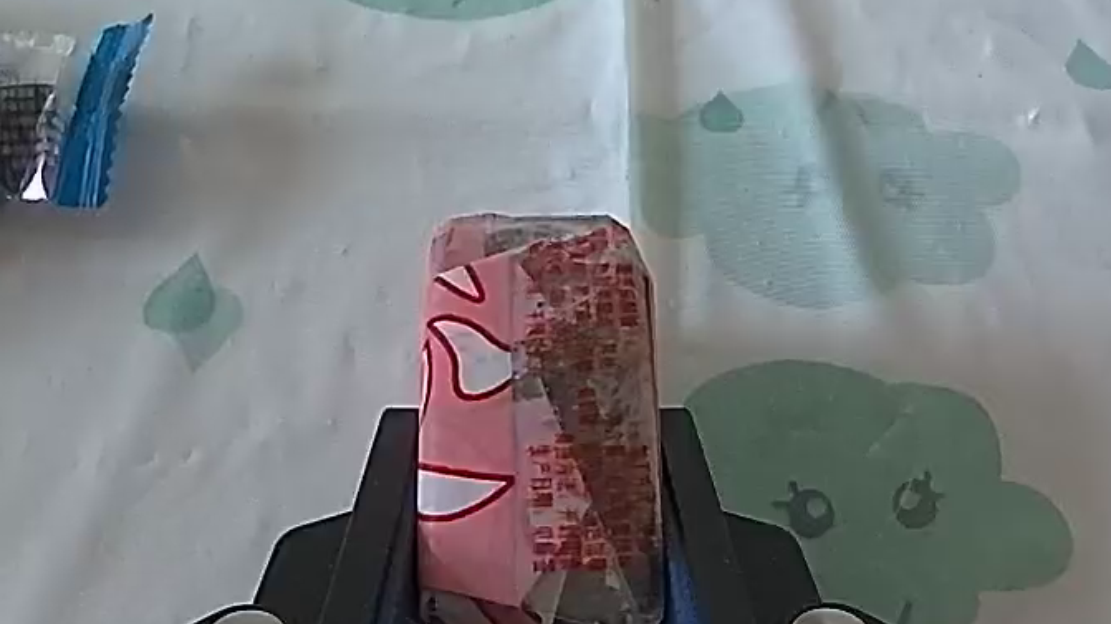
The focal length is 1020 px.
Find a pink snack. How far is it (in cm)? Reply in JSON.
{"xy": [538, 456], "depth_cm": 10.0}
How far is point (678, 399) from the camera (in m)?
0.136
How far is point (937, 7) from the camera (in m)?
0.187
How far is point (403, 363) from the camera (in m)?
0.141
